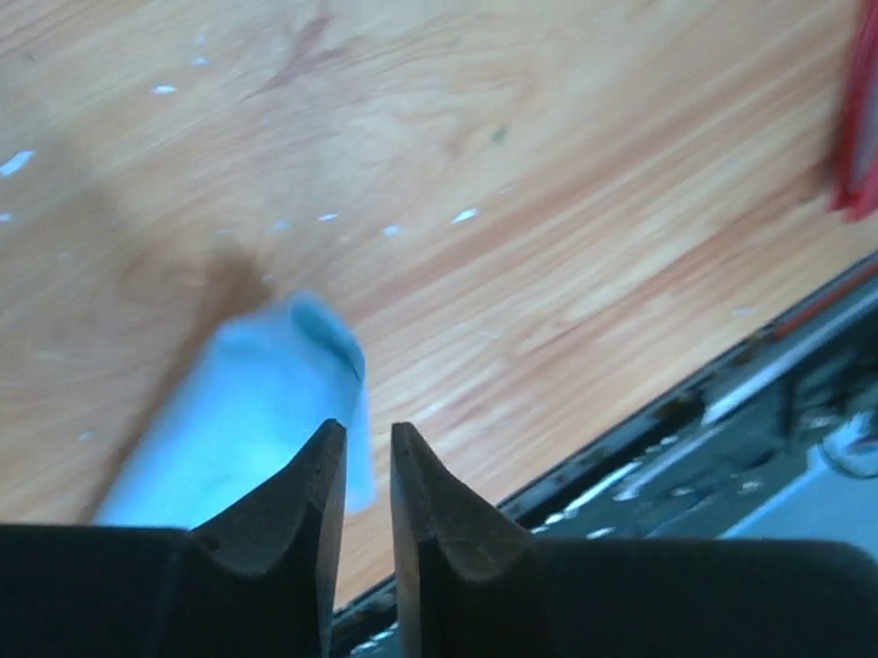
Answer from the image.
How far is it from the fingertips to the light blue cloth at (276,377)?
49 mm in a straight line.

